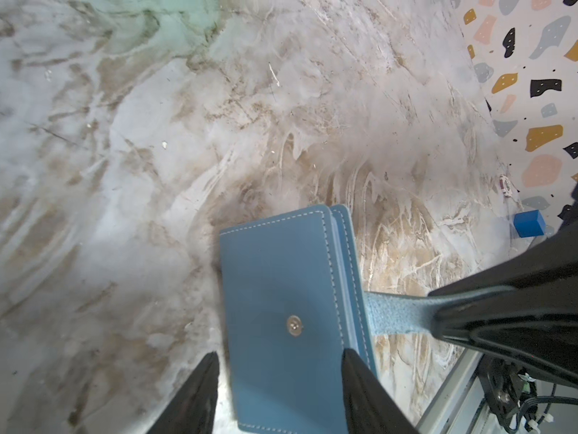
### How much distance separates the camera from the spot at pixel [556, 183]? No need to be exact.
Approx. 19 in.

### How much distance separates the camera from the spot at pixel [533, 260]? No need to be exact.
Approx. 4 in.

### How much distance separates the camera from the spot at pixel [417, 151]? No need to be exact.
Approx. 12 in.

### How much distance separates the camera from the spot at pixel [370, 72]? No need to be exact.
Approx. 11 in.

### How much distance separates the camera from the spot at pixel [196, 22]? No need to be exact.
Approx. 7 in.

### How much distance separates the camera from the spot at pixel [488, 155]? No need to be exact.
Approx. 17 in.

